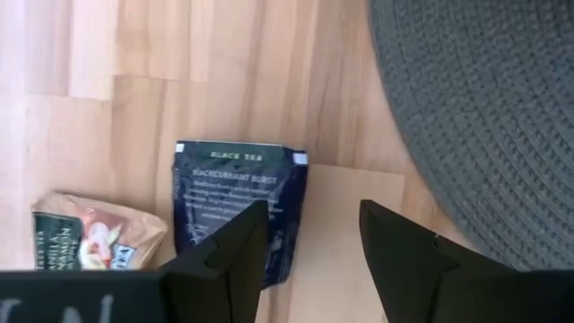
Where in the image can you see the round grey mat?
(484, 117)

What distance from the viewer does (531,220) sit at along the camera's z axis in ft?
0.393

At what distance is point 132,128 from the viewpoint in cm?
13.7

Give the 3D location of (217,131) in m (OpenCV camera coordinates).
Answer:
(-0.033, -0.015, 0.133)

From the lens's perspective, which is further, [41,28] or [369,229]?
[41,28]

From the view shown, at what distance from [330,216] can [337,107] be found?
4.9 cm

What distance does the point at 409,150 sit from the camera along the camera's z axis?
0.402 feet

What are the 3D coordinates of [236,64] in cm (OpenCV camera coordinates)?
(-2.4, -4.4, 12.9)

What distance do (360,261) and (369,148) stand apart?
5.1 cm

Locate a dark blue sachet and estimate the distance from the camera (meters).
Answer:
(231, 202), 0.117 meters

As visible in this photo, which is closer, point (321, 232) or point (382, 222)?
point (382, 222)

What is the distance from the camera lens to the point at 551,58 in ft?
0.370

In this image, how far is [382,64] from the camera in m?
0.121

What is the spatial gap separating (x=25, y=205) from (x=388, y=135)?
18.2 centimetres

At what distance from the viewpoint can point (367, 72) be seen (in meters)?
0.123

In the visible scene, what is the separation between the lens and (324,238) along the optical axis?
132mm

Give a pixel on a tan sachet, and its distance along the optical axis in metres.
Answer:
(85,240), 0.137 metres

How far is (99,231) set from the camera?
0.441 ft

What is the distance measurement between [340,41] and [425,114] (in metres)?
0.047

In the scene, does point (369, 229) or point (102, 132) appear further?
point (102, 132)
